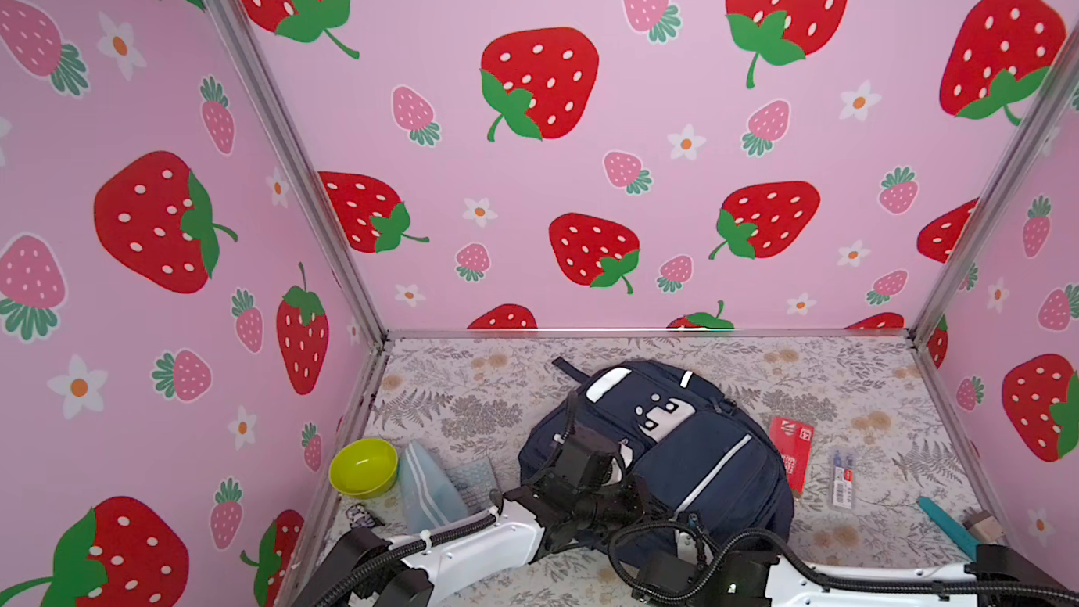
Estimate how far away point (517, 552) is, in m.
0.61
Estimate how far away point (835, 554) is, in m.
0.93
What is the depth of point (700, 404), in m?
1.06
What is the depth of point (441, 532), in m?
0.54
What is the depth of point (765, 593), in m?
0.55
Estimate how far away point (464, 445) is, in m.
1.06
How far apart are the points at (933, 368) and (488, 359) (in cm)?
96.5
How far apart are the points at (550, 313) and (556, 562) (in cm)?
55.8
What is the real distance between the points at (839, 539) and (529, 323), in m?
0.76
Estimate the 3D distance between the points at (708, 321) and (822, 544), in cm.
53.7
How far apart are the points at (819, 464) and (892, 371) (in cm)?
30.6
